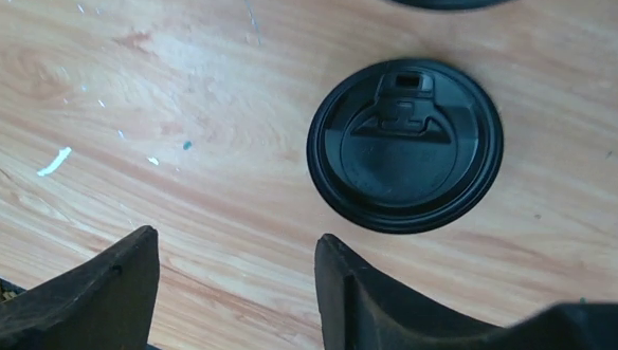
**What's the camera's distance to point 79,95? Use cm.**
Around 26.3 cm.

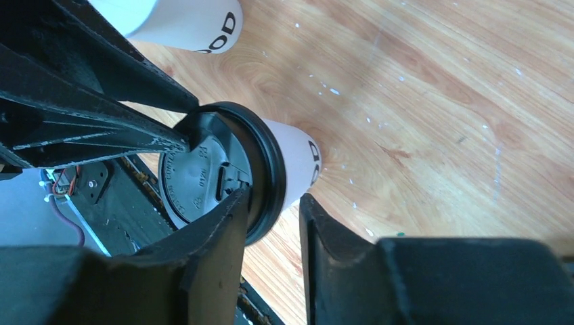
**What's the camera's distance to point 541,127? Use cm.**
Around 19.4 cm.

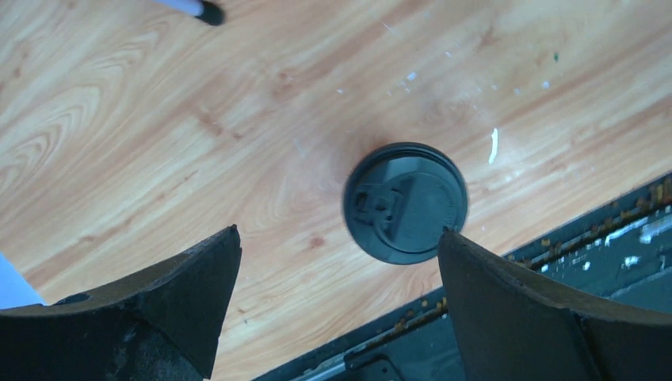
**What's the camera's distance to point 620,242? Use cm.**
Around 35.5 cm.

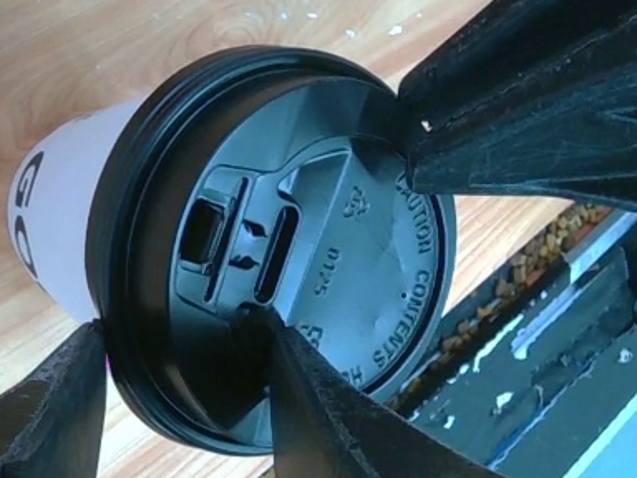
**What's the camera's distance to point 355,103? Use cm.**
Around 14.7 cm.

